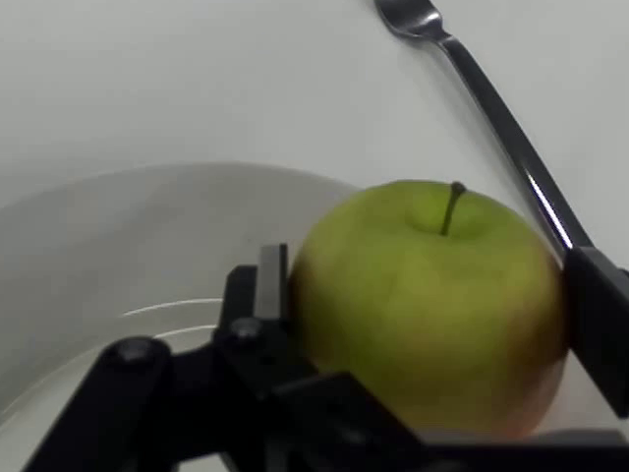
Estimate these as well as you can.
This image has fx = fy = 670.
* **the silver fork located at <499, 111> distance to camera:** 26.1 centimetres
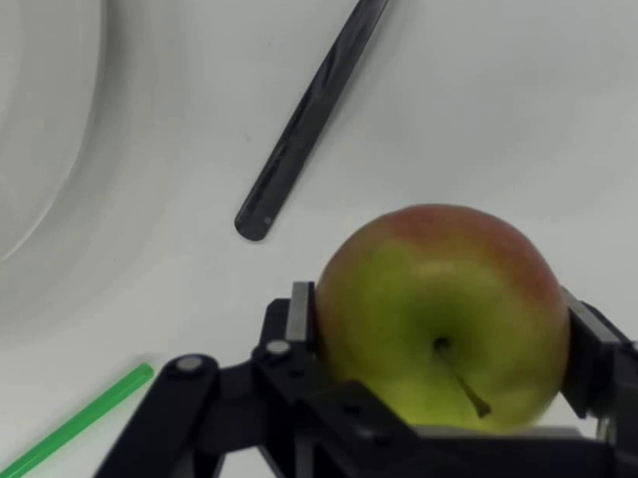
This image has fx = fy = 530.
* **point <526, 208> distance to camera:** 22.0 centimetres
